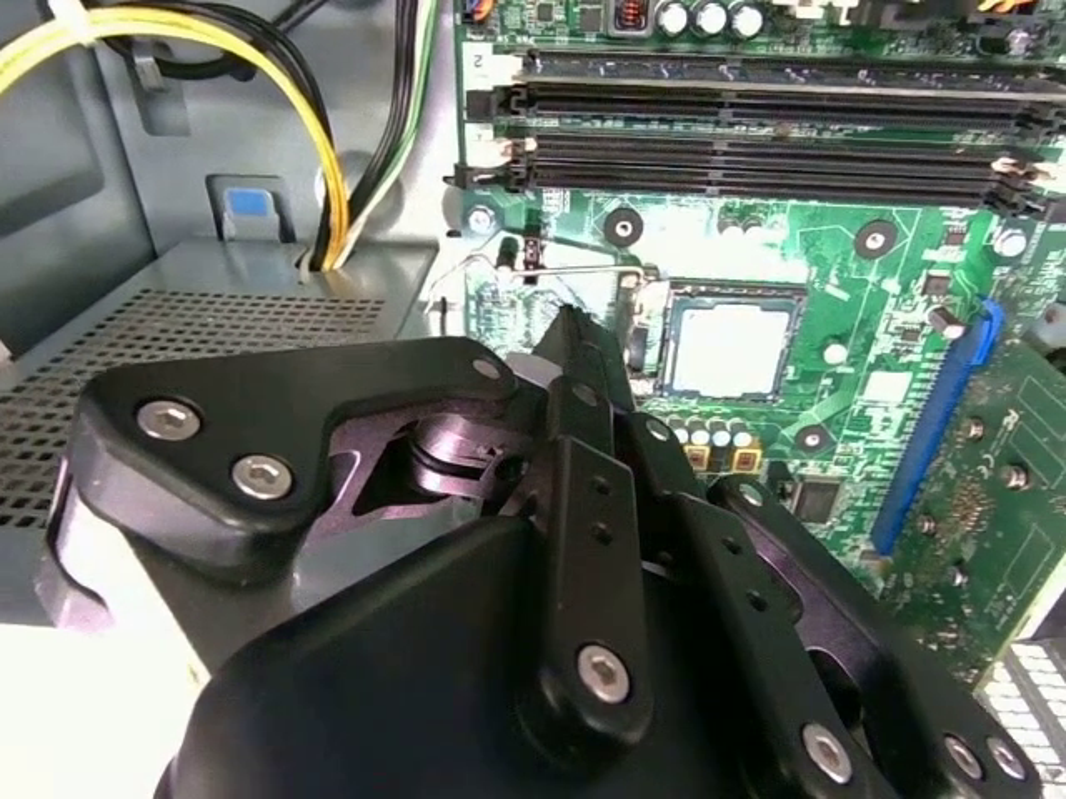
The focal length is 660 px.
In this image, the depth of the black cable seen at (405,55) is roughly 17 centimetres.
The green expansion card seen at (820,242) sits 20 centimetres from the camera.
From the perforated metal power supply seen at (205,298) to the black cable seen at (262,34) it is 7 centimetres.
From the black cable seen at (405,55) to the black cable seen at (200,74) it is 7 centimetres.
